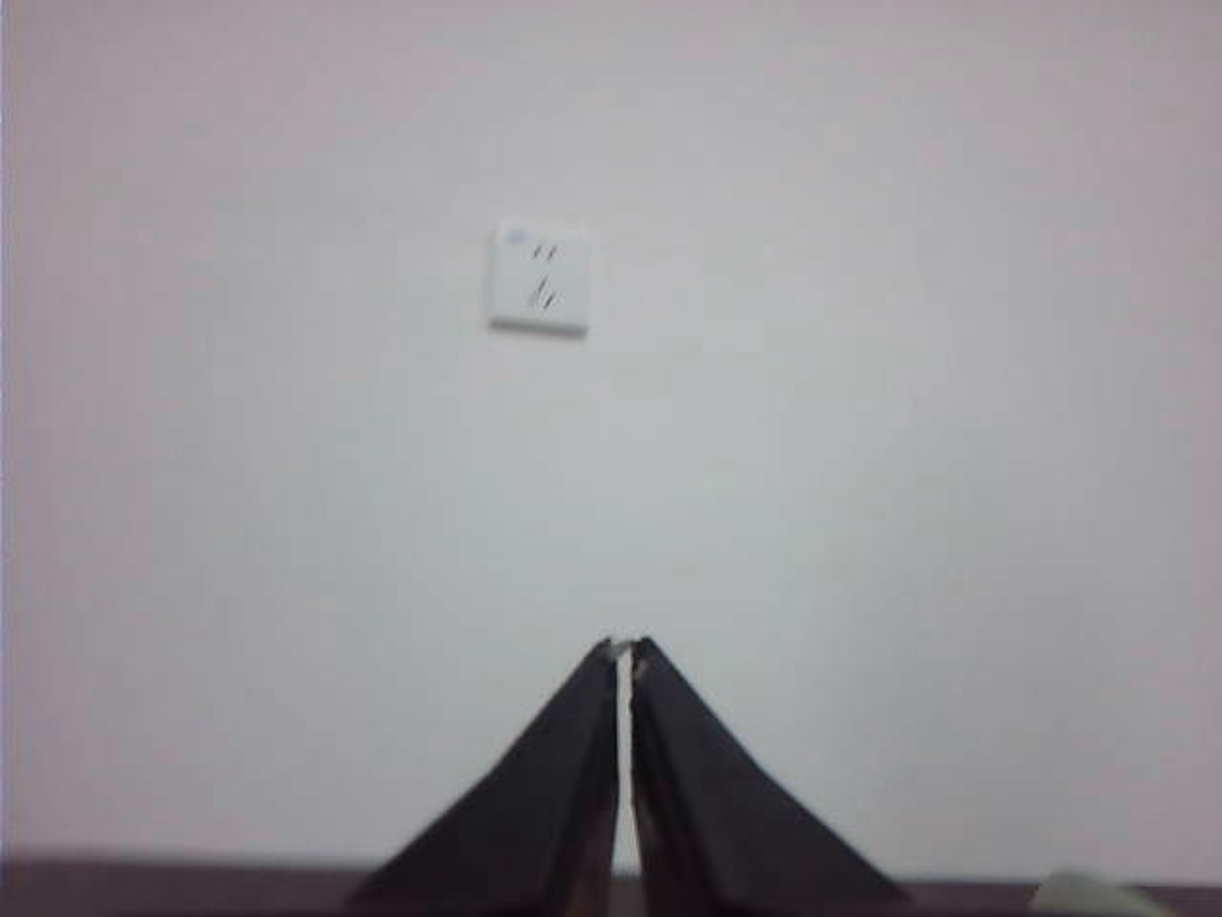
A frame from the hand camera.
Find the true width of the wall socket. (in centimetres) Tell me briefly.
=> Around 9.0 cm across.
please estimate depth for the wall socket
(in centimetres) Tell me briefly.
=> 74.6 cm, roughly.
